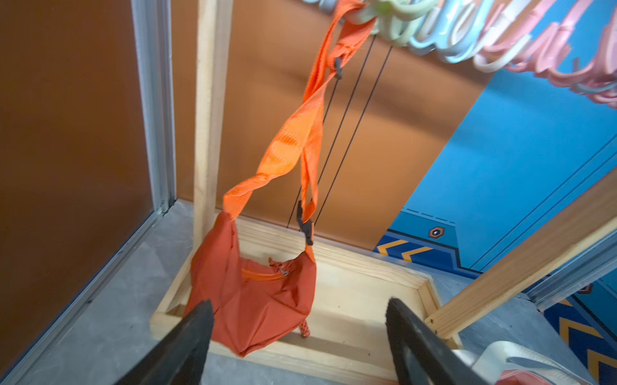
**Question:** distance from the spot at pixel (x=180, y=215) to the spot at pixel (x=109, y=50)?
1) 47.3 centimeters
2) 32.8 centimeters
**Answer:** 2

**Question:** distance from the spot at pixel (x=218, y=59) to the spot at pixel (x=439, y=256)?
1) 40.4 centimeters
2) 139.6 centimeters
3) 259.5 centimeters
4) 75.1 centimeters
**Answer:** 4

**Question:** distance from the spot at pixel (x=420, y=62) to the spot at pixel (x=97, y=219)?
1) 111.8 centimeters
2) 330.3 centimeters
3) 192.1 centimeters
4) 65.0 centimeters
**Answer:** 4

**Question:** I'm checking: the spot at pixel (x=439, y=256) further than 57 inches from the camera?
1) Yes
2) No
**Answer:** 2

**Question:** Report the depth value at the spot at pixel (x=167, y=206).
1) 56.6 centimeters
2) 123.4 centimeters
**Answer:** 1

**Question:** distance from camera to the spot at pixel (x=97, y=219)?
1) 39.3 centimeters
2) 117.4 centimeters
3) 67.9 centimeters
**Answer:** 1

